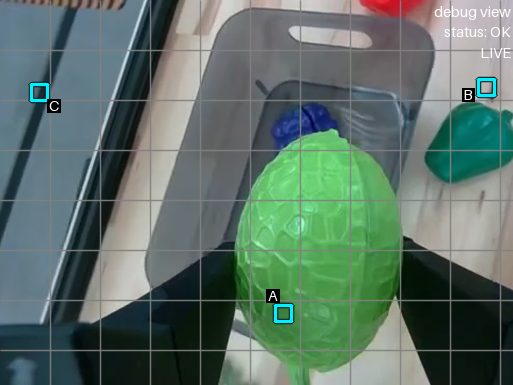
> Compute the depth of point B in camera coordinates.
24.0 cm.
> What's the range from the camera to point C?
173.2 cm.
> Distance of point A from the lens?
8.3 cm.
